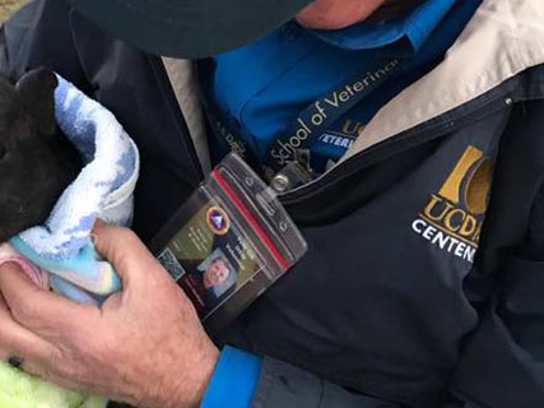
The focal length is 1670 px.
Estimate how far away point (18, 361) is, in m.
1.075
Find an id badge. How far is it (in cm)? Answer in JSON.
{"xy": [228, 242], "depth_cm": 108.7}
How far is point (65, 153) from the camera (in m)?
1.152
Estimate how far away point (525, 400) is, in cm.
100.1
